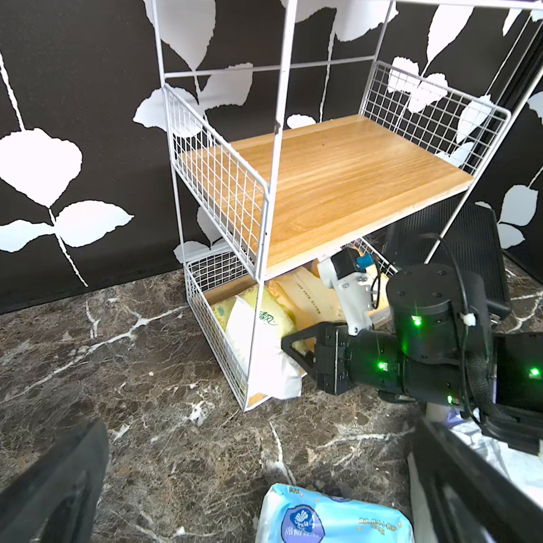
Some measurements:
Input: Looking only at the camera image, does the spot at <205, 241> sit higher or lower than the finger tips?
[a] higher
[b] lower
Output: [a]
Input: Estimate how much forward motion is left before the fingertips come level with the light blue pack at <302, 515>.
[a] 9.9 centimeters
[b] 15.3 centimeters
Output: [a]
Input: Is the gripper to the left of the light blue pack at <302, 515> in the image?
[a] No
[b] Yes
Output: [b]
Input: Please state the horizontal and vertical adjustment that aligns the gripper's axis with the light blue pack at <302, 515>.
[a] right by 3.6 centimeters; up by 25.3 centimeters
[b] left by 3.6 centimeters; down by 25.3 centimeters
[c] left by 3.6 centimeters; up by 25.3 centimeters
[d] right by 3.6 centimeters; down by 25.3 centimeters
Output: [d]
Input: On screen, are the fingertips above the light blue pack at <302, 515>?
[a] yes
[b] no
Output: [a]
